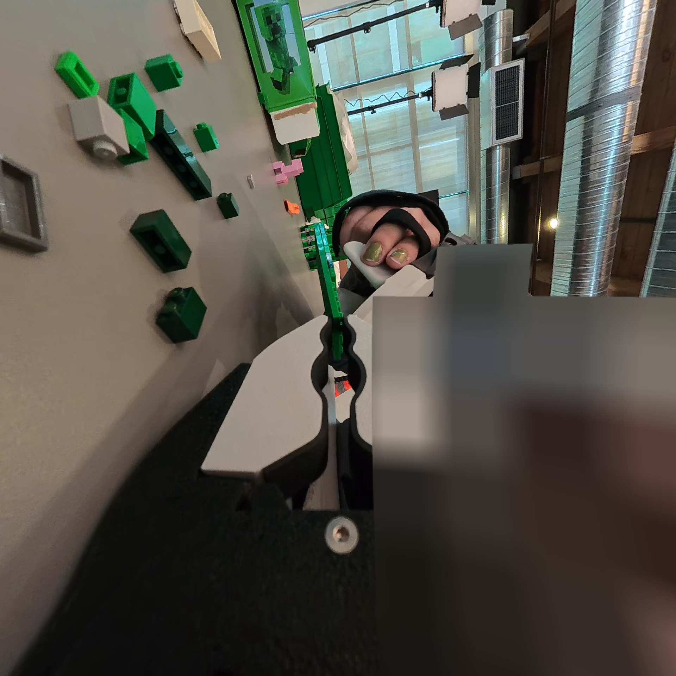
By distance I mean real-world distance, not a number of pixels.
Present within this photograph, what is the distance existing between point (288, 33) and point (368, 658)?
0.541 metres

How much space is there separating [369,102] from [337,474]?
4.608 meters

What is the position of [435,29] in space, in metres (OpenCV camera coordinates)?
(1.156, -3.646, 3.355)

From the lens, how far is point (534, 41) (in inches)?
115.28

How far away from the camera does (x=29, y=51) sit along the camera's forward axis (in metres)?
0.063

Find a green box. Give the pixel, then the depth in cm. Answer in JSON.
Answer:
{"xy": [278, 55], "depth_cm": 37.1}

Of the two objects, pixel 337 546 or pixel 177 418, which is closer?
pixel 337 546

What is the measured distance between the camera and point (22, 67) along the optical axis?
0.061m

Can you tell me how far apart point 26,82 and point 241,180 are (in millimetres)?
164

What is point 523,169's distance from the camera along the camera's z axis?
338.7 cm

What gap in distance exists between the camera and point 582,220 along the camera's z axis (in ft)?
7.572

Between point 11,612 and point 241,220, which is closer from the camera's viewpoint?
point 11,612

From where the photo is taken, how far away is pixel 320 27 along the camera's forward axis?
3.333m

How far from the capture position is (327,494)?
28.7 centimetres

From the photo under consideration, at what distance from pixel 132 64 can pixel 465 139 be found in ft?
16.067

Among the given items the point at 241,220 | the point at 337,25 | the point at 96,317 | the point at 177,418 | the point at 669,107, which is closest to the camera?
the point at 96,317

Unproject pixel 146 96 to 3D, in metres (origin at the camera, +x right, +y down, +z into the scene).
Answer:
(-0.062, -0.079, 0.092)

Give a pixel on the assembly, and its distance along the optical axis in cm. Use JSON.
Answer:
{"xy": [327, 278], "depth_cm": 14.6}

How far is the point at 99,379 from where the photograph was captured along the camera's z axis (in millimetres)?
64
